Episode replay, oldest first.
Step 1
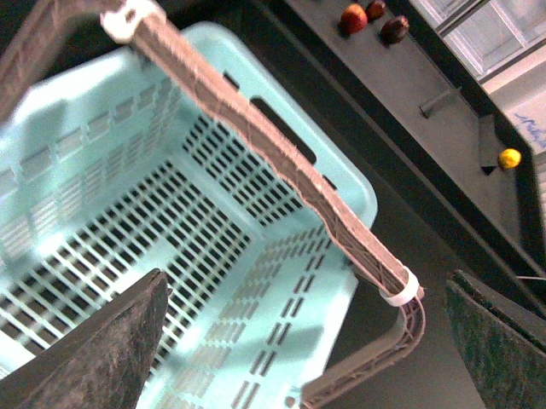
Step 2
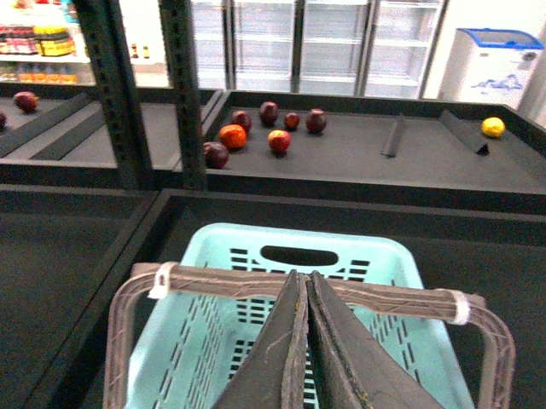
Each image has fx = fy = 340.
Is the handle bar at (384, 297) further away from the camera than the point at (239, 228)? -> nope
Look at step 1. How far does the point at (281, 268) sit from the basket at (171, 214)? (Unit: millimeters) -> 166 mm
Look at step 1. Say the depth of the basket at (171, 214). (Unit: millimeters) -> 460 mm
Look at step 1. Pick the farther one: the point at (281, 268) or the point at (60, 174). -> the point at (281, 268)
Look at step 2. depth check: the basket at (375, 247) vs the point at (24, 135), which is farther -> the point at (24, 135)
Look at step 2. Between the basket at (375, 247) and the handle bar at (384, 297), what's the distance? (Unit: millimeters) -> 218 mm
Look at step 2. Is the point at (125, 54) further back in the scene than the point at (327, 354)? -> yep
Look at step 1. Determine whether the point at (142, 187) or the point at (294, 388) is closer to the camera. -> the point at (294, 388)
